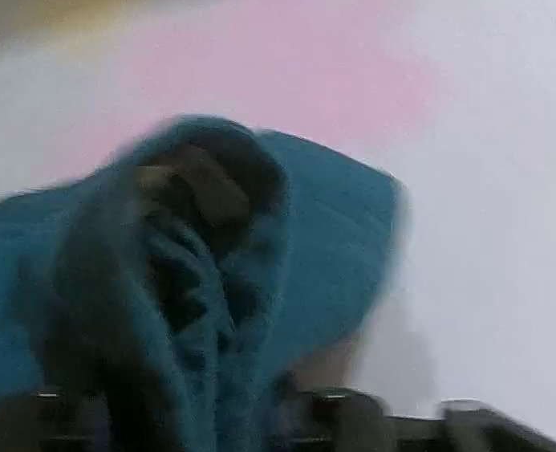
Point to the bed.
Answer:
(546, 185)

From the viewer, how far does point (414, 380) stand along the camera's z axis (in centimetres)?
19.0

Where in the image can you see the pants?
(169, 313)

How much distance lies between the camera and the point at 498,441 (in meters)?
0.082

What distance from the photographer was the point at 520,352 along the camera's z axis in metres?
0.189

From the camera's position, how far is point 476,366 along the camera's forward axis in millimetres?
189
